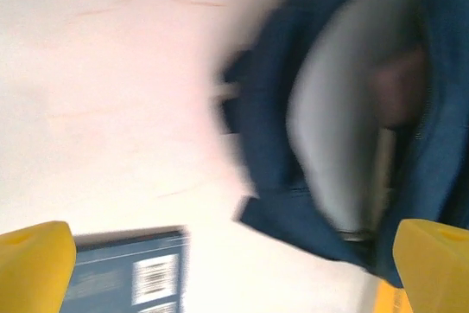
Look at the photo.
Tool frame: the blue booklet at column 129, row 276's up/down offset from the tool axis?
(a) 15.4 centimetres down
(b) 15.4 centimetres up
-> (a)
Does the end effector need a leftward or rightward shift to align with the student bag at column 340, row 129?
(a) right
(b) left
-> (a)
Would you say the blue booklet at column 129, row 276 is left or right of the gripper?
(a) right
(b) left
-> (b)
Forward gap along the gripper's pointing direction between gripper tips and the blue booklet at column 129, row 276?
(a) 17.6 centimetres
(b) 6.7 centimetres
(c) 10.8 centimetres
-> (c)
